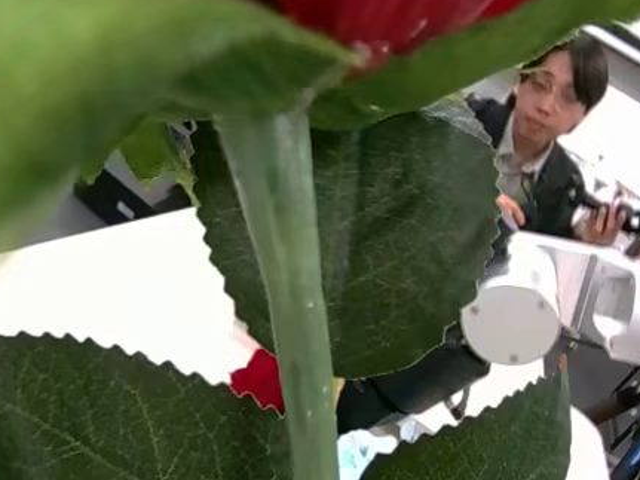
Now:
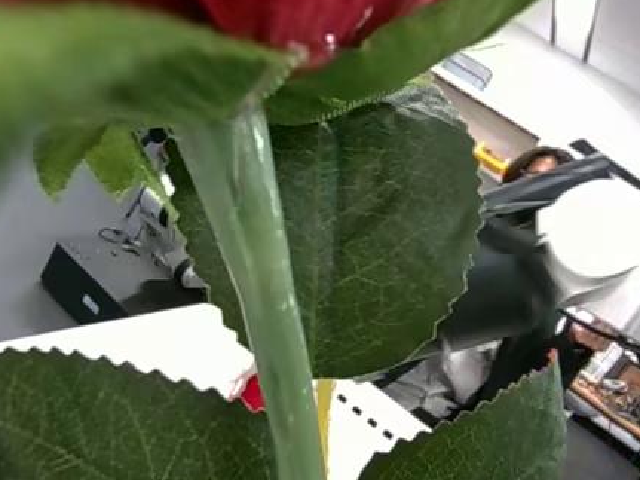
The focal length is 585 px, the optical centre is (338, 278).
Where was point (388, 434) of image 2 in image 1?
hidden
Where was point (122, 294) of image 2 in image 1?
[154, 200]
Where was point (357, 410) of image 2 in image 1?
hidden
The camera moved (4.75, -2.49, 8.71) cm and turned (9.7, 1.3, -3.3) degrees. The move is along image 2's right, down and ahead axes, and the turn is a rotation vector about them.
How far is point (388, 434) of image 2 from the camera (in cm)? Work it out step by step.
Same point in image 1: hidden, so can't triangulate
Depth ≈ 77.6 cm
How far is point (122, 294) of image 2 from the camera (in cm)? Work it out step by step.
Same point in image 1: (154, 200)
Lens distortion: small
With the camera's turn undone = (154, 200) rotated by (-9.7, -1.3, 3.3) degrees = (143, 288)
Disparity in x = 143 - 122 = 21 px
Pixels from centre = 143 - 338 = -195 px
Depth = (focal length × move right - pixels from centre × move ahead) / disparity = (585 × 4.75 - (-195) × 8.71) / 21 = (2778.75 - (-1698.45)) / 21 = 4477.2 / 21 = 213.2 cm
